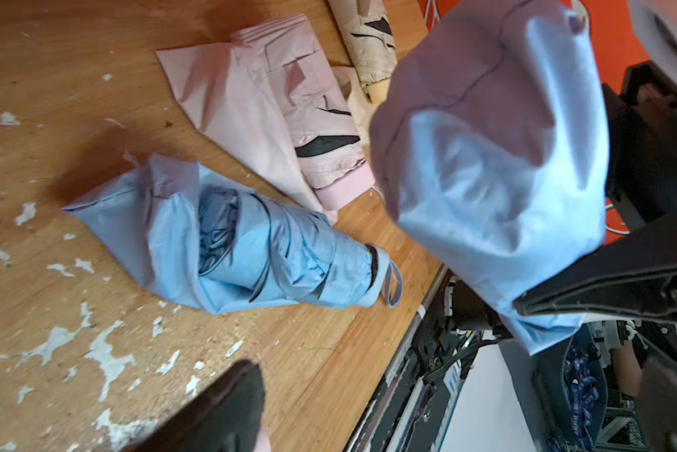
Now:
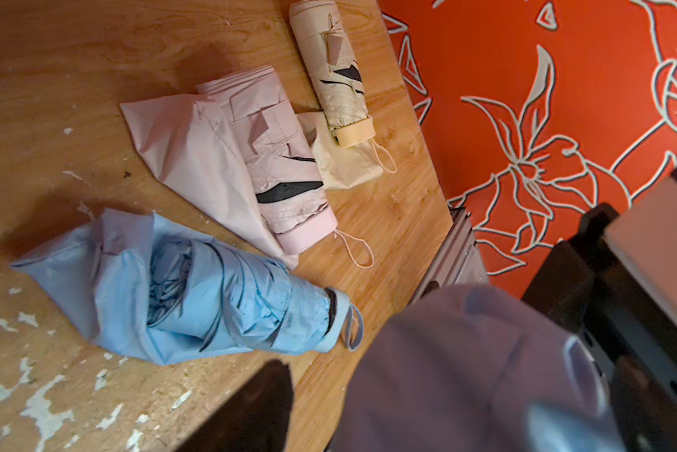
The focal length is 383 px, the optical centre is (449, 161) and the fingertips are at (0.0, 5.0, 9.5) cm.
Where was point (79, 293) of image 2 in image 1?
[132, 239]
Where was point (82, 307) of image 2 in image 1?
[136, 253]
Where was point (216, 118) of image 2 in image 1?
[254, 66]
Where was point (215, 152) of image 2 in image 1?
[254, 101]
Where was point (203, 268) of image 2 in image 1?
[249, 217]
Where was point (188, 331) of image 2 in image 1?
[238, 281]
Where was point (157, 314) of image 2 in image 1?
[207, 263]
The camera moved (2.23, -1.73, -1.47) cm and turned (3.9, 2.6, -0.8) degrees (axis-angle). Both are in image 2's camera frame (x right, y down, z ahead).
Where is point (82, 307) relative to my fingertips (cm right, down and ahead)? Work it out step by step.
Match in image 1: (136, 253)
Lens distortion: small, but non-square pixels can throw off triangulation
Depth by eye ≈ 21.3 cm
Right of the camera ≈ -20.5 cm
Down from the camera ≈ 7.7 cm
Offset = (right, down, depth) - fingertips = (-20.5, 7.7, 21.3) - (0.0, 5.0, 9.5) = (-20.5, 2.7, 11.8) cm
Between the fingers? no
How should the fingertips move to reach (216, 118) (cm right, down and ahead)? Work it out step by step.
Match in image 1: (254, 66)
Lens distortion: small, but non-square pixels can throw off triangulation
Depth by eye ≈ 28.1 cm
Right of the camera ≈ -17.2 cm
Down from the camera ≈ -2.9 cm
Offset = (right, down, depth) - fingertips = (-17.2, -2.9, 28.1) - (0.0, 5.0, 9.5) = (-17.2, -7.9, 18.6) cm
Between the fingers? no
